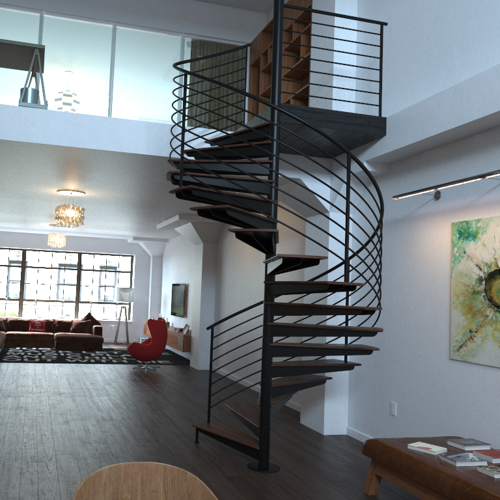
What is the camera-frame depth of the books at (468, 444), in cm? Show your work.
Opposite edges: (447, 444), (489, 444)
Physical size across the line of sight ≈ 32.8 cm
Size in the image = 489 - 447 = 42 px
Focal length ≈ 580 px
Depth = focal length · physical size / size in the image = 580 · 32.8 / 42 = 453.0 cm
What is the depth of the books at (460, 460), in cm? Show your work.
Opposite edges: (442, 460), (485, 460)
Physical size across the line of sight ≈ 29.7 cm
Size in the image = 485 - 442 = 43 px
Depth = focal length · physical size / size in the image = 580 · 29.7 / 43 = 400.6 cm
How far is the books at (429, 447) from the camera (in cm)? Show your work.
Opposite edges: (408, 443), (445, 452)
Physical size across the line of sight ≈ 28.6 cm
Size in the image = √((445 - 408)² + (452 - 443)²) = 38 px
Depth = focal length · physical size / size in the image = 580 · 28.6 / 38 = 436.5 cm
